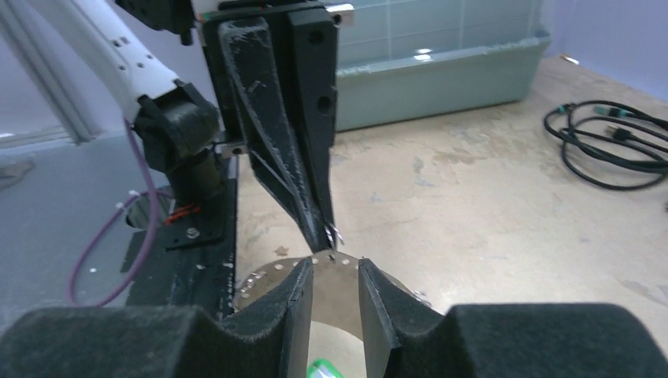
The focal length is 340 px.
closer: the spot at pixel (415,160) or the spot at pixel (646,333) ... the spot at pixel (646,333)
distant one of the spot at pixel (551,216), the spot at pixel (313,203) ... the spot at pixel (551,216)
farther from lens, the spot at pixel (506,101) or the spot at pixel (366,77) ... the spot at pixel (506,101)
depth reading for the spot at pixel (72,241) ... 0.430 m
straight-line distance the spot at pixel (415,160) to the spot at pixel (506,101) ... 0.231 m
